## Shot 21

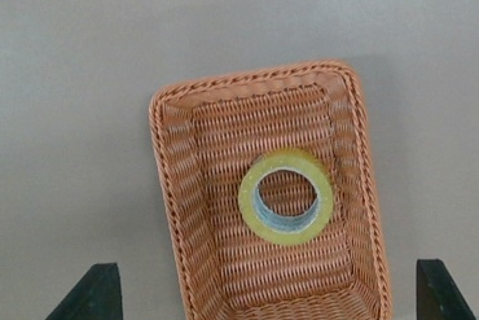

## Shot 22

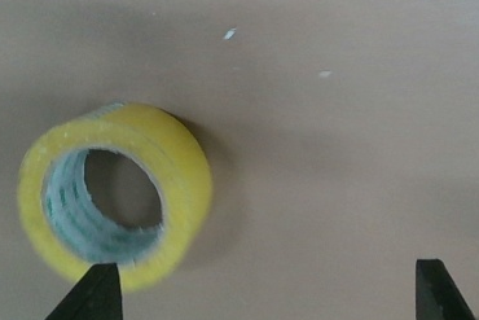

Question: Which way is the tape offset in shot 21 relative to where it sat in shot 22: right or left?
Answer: right

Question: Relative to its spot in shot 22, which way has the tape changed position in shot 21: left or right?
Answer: right

